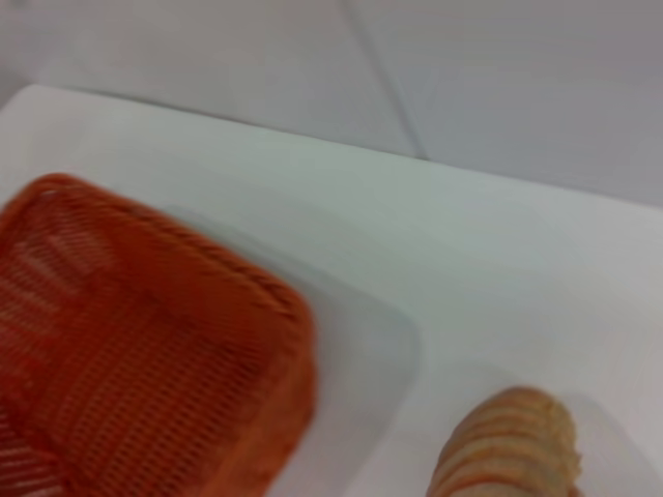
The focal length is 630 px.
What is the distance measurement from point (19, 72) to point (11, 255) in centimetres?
40.8

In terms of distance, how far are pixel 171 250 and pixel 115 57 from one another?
29.0 cm

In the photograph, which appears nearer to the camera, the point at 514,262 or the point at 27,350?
the point at 514,262

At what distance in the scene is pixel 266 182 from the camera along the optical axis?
51.7cm

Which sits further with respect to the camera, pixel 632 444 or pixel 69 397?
pixel 69 397

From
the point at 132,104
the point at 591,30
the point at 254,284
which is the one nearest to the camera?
the point at 591,30

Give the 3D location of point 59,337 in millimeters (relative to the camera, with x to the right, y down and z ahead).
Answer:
(-213, 67, 484)

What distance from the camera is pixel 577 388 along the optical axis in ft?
1.10

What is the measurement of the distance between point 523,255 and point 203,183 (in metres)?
0.29

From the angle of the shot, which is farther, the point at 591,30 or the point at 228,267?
the point at 228,267

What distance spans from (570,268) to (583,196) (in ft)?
0.17

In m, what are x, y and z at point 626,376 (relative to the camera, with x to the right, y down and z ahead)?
(0.149, 0.066, 0.329)

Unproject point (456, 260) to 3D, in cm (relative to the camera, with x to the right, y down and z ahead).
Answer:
(7.6, 0.7, 40.6)

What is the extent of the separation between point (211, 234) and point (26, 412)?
187 millimetres

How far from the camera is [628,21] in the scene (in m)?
0.26

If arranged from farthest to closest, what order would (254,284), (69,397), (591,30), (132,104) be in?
(132,104)
(69,397)
(254,284)
(591,30)

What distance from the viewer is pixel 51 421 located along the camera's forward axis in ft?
1.48

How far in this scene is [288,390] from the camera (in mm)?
297

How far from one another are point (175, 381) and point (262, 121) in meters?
0.24

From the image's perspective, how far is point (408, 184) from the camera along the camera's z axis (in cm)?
45.6

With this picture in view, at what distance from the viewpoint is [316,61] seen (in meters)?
0.42

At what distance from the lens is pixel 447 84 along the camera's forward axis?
1.212 ft

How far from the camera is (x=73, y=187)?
0.45m
